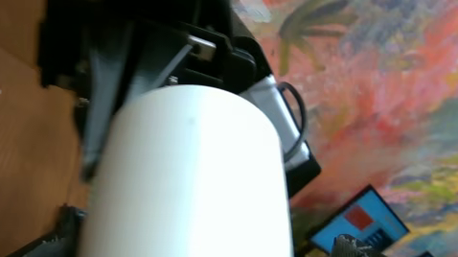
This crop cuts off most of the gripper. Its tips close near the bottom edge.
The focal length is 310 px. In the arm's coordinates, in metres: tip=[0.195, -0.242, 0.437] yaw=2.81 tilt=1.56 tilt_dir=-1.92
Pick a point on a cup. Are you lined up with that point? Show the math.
Cup: pixel (193, 200)
Where the gripper would land if it went straight down: below the picture
Error right in the picture ≈ -0.018 m
Error up in the picture ≈ -0.007 m, ignoring height (the point only appears above the landing spot because of the viewpoint)
Picture right, in the arm's axes = (cos(yaw), sin(yaw)) = (cos(2.81), sin(2.81)) = (-0.946, 0.326)
Picture up, in the arm's axes = (-sin(yaw), cos(yaw)) = (-0.326, -0.946)
Move = error right · picture right + error up · picture up = -0.018 · (-0.946, 0.326) + (-0.007) · (-0.326, -0.946) = (0.019, 0.001) m
Goal = tip + move = (0.195, -0.242) + (0.019, 0.001) = (0.214, -0.241) m
Distance to move = √(0.019² + 0.001²) = 0.019 m
Lined up (within 0.02 m)? 0.019 < 0.02, so yes
